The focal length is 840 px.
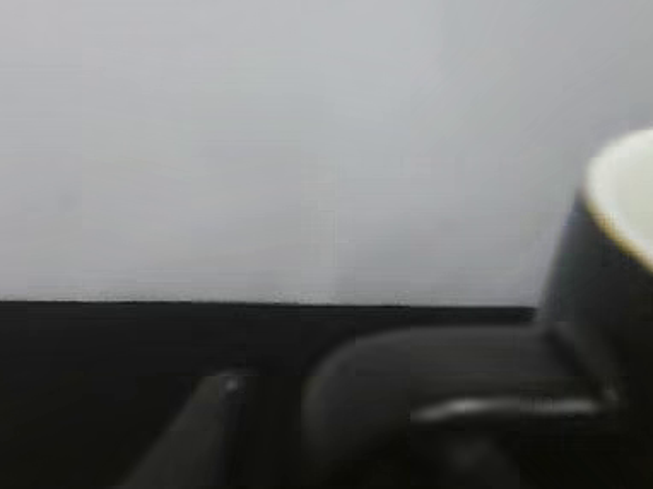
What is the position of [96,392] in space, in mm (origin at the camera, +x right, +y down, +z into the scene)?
(-50, 32, 182)

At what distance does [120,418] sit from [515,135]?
0.395 ft

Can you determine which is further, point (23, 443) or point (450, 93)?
point (450, 93)

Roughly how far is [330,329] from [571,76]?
0.292 feet

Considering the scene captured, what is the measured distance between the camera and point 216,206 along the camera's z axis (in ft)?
0.704

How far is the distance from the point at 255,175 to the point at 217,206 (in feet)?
0.041

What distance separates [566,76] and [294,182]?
2.92 inches

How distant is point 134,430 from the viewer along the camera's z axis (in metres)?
0.172

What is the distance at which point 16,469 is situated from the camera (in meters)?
0.158

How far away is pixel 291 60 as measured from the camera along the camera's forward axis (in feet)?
0.669

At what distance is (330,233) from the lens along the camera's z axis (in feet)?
0.729

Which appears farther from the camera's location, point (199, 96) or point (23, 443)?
point (199, 96)

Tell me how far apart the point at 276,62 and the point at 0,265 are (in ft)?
0.284

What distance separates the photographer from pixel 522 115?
217 millimetres

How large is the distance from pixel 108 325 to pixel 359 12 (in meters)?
0.098

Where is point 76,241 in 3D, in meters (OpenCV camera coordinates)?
(-0.064, -0.001, 0.213)

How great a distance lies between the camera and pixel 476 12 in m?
0.206

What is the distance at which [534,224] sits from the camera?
230 millimetres

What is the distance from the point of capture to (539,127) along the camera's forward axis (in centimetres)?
21.9

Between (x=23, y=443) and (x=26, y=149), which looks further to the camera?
(x=26, y=149)

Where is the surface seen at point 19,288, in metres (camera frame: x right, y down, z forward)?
(-0.079, 0.011, 0.215)
